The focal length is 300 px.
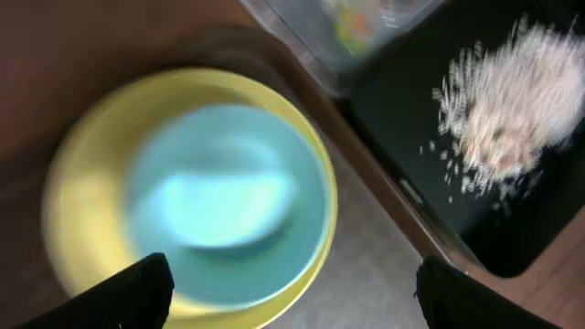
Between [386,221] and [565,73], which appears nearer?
[386,221]

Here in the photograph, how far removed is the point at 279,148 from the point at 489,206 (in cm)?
18.8

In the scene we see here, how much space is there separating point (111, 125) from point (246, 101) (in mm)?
93

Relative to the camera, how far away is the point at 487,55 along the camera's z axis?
0.881 ft

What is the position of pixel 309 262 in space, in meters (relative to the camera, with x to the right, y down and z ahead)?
(0.009, 0.059, 0.179)

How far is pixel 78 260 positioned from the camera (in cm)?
18.8

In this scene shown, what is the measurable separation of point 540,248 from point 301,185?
0.186 m

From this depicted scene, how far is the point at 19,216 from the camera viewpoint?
0.200 m

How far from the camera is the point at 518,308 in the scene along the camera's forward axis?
6.3 cm

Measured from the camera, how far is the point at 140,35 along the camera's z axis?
0.230 meters

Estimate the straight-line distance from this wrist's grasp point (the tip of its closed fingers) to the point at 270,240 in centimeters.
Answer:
12.6

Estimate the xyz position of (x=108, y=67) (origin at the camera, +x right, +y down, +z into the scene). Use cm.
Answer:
(-14.1, -7.4, 22.3)

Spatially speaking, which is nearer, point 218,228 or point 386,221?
point 218,228

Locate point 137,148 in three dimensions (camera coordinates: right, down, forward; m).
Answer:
(-0.113, -0.012, 0.213)

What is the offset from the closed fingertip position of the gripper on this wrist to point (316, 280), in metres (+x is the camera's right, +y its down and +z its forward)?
(0.018, 0.054, 0.129)

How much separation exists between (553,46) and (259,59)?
28.0 centimetres

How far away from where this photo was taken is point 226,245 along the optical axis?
0.708ft

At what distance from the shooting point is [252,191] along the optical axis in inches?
8.78

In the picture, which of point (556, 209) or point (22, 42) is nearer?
point (22, 42)

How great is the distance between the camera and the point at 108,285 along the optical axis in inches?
2.74

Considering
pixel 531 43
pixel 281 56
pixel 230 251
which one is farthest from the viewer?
pixel 531 43

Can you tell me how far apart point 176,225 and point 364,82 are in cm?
18.3

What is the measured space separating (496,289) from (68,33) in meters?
0.401

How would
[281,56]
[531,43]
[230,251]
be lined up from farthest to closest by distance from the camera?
1. [531,43]
2. [281,56]
3. [230,251]

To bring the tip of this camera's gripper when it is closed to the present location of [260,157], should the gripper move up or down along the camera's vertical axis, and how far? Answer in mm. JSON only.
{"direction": "up", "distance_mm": 39}

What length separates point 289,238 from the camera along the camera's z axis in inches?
8.36

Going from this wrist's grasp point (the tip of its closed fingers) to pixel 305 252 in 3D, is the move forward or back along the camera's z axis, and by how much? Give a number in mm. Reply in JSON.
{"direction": "forward", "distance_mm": 95}
